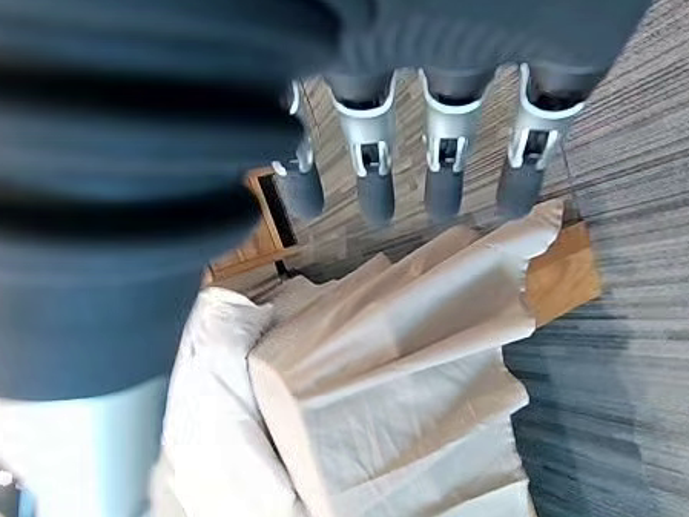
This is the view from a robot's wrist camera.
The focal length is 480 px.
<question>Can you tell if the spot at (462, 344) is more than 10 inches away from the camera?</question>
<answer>yep</answer>
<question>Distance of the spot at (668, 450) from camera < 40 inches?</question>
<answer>yep</answer>
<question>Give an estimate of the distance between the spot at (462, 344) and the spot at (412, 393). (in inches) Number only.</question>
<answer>3.7</answer>
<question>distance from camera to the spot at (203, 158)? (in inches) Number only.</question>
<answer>2.8</answer>
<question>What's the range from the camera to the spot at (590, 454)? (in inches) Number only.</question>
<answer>33.8</answer>
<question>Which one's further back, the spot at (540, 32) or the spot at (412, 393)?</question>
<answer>spot at (412, 393)</answer>
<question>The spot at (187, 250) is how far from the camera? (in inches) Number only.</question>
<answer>3.1</answer>
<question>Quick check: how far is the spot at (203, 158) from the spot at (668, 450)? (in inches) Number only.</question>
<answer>35.0</answer>
